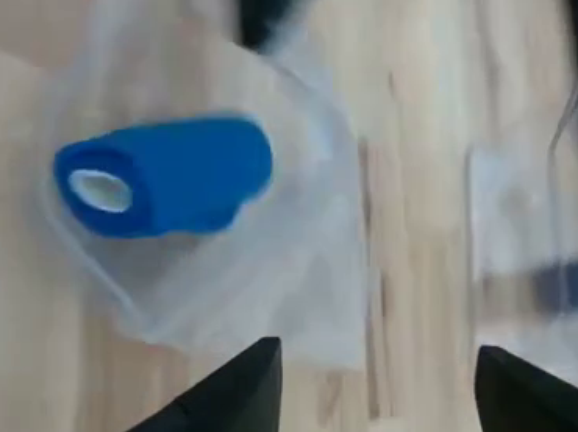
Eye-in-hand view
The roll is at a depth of 18.6 cm.
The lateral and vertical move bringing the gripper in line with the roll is 7.8 cm left and 2.3 cm up.
